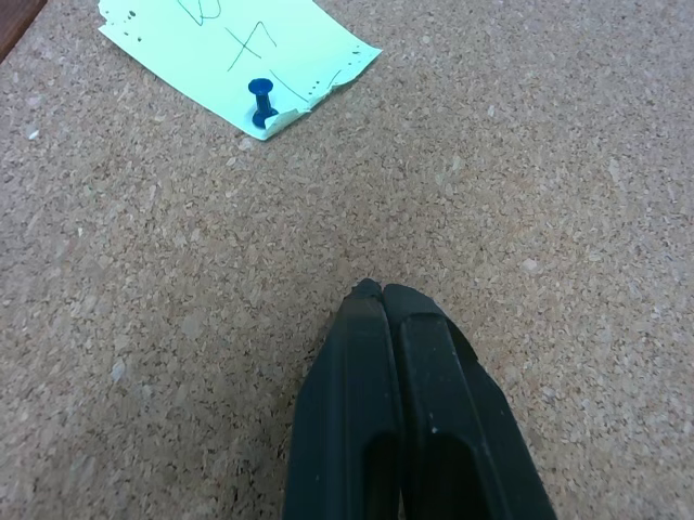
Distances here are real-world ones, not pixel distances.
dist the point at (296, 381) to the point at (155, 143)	7.8 cm.
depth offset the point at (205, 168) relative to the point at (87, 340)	2.1 cm.
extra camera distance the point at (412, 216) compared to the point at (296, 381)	2.0 cm.
